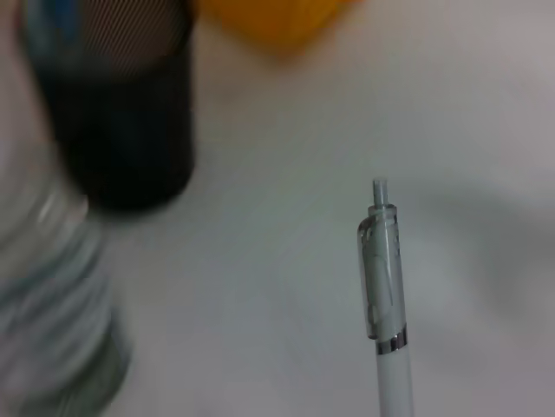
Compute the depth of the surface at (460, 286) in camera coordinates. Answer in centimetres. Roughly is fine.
30 cm.
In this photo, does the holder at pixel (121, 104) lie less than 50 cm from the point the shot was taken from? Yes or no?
Yes
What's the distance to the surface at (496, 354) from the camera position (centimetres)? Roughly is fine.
I'd estimate 28 cm.
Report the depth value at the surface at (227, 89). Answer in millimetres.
Close to 364 mm.
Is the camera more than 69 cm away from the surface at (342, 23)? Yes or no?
No
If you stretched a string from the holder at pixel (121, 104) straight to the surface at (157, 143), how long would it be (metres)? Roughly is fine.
My estimate is 0.04 m.
